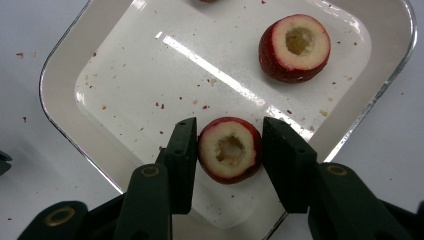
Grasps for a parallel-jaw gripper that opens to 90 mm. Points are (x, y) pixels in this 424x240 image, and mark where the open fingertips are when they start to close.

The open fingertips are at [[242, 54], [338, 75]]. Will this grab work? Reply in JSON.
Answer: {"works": true}

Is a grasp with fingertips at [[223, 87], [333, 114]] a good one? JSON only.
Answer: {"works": false, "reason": "slips"}

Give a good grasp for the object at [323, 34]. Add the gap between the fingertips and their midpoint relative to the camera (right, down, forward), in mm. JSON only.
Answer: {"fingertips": [[239, 43], [347, 72]], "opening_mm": 54, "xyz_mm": [39, -31, 108]}

